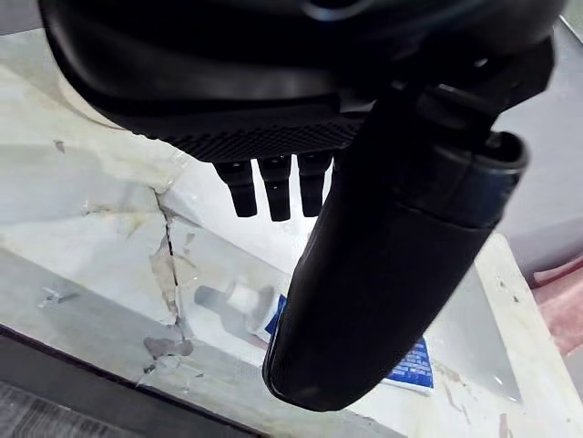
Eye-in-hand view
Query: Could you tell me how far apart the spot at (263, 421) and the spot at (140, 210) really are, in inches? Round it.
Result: About 8 inches, straight-line.
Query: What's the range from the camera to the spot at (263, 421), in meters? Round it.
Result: Its depth is about 0.25 meters.
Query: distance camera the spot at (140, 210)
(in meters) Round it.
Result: Roughly 0.22 meters.
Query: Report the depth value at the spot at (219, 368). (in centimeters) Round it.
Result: Its depth is about 21 centimeters.
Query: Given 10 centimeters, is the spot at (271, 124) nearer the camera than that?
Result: yes
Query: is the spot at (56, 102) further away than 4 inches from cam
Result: yes
